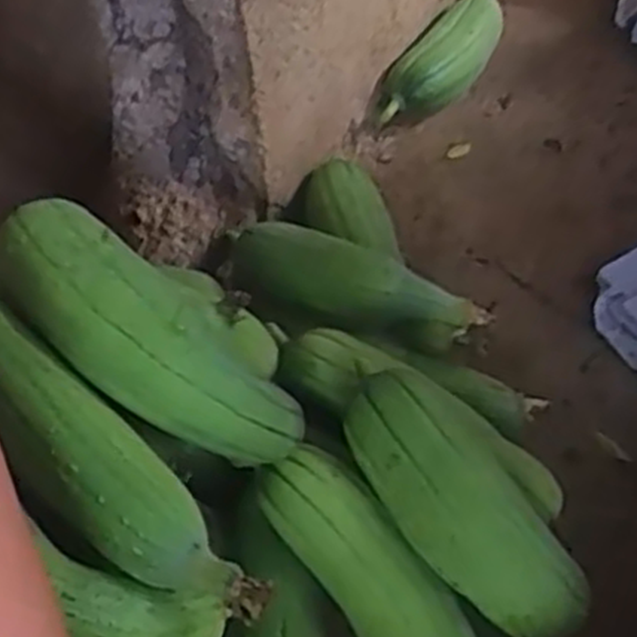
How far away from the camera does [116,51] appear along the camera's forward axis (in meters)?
0.61

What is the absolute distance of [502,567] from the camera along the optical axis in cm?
42.7

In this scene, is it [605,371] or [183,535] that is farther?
[605,371]

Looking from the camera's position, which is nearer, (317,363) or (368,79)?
(317,363)

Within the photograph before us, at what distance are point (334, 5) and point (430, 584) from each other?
0.41 meters

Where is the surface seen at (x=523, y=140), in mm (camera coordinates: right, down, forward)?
(172, -150, 782)

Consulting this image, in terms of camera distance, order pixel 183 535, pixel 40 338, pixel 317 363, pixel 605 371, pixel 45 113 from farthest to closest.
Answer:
pixel 45 113, pixel 605 371, pixel 317 363, pixel 40 338, pixel 183 535

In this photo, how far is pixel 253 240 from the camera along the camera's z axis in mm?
613

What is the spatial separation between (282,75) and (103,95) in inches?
5.17

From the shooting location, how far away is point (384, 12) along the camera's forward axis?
0.74 meters

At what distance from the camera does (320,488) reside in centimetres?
44.7

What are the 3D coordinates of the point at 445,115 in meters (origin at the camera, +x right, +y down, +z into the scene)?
(0.109, -0.175, 0.793)

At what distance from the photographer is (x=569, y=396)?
592 millimetres

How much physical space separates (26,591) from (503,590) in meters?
0.22

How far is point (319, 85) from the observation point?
0.67 meters

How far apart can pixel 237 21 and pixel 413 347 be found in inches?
8.84

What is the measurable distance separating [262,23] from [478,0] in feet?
1.15

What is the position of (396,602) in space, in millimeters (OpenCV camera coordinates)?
(36, 130, 434)

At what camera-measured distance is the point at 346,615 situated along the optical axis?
17.73 inches

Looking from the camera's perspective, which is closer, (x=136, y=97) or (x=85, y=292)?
(x=85, y=292)

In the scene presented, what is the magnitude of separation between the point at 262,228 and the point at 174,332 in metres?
0.21

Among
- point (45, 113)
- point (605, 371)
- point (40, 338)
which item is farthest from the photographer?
point (45, 113)

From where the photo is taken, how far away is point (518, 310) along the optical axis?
656 mm
